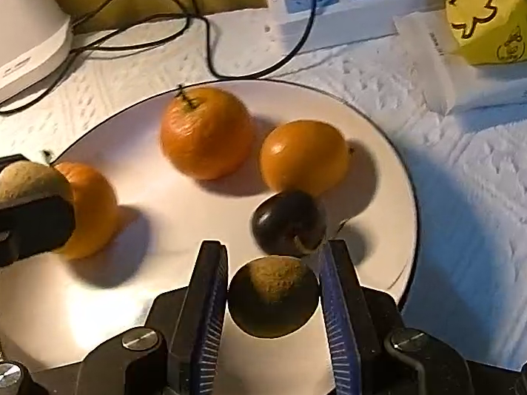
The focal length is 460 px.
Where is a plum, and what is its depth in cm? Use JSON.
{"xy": [289, 220], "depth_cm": 16.3}
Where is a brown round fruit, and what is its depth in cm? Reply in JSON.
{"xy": [274, 296], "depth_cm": 11.0}
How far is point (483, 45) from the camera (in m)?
0.20
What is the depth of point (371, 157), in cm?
18.4
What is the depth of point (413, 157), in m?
0.21
